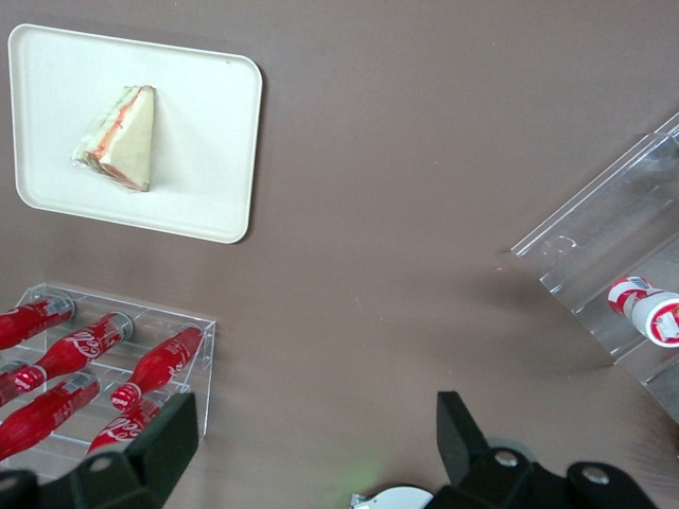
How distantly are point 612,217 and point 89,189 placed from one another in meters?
0.73

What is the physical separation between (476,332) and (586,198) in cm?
23.6

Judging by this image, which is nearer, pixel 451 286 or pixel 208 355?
pixel 451 286

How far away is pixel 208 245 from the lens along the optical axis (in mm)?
626

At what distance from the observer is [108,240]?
64.2 cm

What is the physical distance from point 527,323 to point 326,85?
0.44 metres

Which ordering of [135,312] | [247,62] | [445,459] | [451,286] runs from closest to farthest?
[445,459]
[247,62]
[451,286]
[135,312]

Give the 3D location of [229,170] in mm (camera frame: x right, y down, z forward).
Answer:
(-165, -115, 597)

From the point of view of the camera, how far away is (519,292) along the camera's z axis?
0.60 meters

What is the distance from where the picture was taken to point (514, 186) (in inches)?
22.46

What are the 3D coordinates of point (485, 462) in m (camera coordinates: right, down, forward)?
(0.033, 0.050, 0.099)

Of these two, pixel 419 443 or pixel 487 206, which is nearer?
pixel 487 206

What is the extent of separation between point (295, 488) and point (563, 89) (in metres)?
0.72

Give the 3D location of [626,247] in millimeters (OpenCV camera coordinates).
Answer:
(374, -5, 566)

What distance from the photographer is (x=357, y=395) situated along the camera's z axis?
662 mm

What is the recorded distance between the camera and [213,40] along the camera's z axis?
561mm

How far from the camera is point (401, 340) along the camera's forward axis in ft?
2.09

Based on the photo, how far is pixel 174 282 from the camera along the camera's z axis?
0.65 metres

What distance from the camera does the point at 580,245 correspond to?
1.889 feet

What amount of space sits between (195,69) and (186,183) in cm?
15.5

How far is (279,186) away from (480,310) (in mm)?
342

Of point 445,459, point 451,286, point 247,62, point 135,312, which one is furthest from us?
point 135,312

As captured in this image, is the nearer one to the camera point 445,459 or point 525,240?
point 445,459
